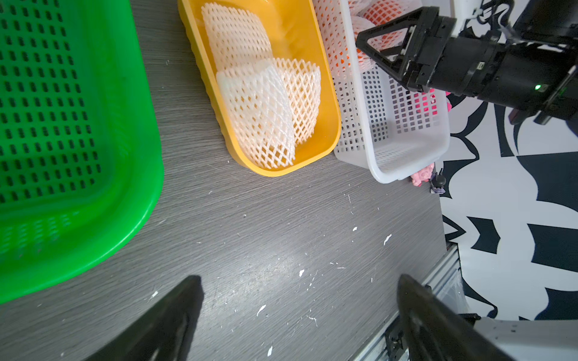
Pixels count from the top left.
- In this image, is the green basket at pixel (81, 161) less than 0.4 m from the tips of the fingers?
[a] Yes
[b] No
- a
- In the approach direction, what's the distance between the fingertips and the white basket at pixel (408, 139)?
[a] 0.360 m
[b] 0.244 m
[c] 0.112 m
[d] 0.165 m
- a
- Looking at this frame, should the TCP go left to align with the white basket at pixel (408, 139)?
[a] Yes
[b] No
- b
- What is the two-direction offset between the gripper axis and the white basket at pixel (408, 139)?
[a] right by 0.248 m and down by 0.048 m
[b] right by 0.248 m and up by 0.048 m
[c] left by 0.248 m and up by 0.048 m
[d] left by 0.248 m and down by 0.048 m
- a
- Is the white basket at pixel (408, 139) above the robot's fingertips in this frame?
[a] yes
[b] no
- a
